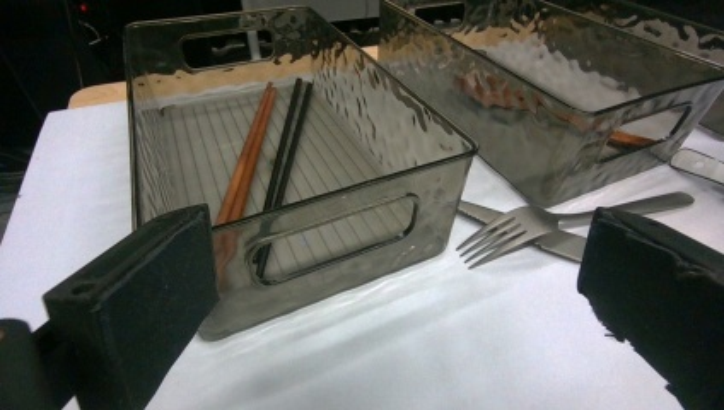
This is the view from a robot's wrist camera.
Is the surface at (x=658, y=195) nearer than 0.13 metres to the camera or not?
no
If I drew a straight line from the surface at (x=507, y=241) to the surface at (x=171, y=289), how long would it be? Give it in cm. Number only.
19.8
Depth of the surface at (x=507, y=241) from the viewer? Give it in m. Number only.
0.223
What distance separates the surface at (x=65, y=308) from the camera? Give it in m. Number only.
0.052
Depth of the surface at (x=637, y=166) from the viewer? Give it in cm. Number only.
28.3
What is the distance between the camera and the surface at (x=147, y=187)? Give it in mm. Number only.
174
